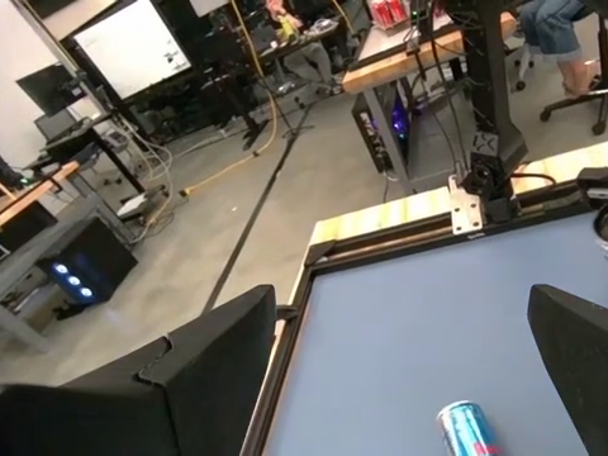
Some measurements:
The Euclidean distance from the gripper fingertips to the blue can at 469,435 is 36 cm.
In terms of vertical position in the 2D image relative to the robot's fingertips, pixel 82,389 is further down.
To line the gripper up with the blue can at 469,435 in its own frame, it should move 9 cm right and 27 cm down.
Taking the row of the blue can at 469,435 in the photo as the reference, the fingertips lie above it.
